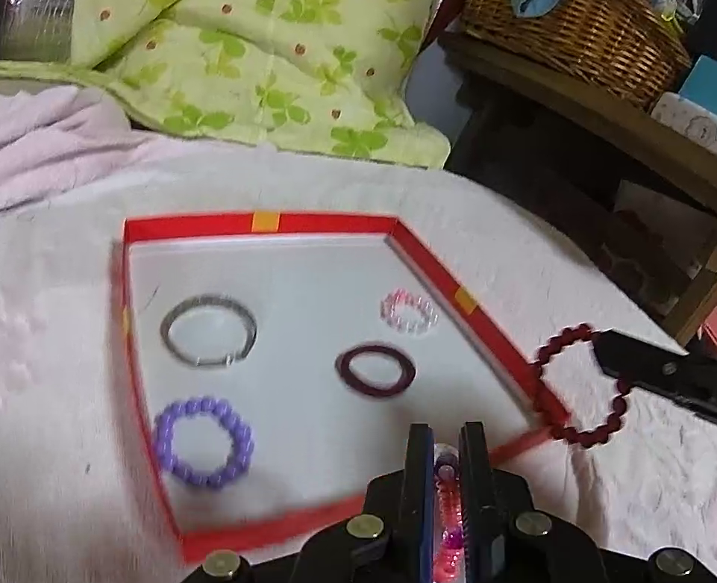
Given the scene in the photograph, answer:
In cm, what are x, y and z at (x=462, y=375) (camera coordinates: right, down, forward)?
(7.8, 6.3, 33.6)

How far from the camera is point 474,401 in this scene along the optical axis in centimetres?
31.8

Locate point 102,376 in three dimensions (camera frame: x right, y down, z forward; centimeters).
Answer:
(-16.4, 5.0, 25.3)

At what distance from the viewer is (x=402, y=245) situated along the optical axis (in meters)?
0.457

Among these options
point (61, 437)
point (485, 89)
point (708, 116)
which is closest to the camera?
point (61, 437)

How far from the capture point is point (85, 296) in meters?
0.300

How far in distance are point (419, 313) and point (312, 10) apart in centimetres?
71.0

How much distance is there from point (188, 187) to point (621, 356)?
459 mm

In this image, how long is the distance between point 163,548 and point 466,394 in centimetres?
22.9

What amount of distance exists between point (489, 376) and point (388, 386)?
95mm

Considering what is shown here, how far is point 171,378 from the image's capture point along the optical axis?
26.1 cm

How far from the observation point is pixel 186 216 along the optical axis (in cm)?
36.3

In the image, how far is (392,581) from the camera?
0.067 meters

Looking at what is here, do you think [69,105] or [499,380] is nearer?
[499,380]

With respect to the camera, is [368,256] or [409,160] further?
[409,160]

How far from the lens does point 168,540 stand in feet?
0.616

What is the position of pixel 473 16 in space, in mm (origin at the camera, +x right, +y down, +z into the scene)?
(202, -547, 768)

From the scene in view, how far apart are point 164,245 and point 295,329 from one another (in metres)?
0.140

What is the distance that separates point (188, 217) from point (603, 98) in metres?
0.638

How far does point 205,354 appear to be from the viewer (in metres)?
0.283

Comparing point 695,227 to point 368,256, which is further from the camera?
point 695,227

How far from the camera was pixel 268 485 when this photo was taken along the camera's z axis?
0.730 feet

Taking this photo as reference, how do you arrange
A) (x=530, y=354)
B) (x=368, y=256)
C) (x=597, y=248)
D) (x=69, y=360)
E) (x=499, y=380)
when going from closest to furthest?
1. (x=69, y=360)
2. (x=499, y=380)
3. (x=530, y=354)
4. (x=368, y=256)
5. (x=597, y=248)
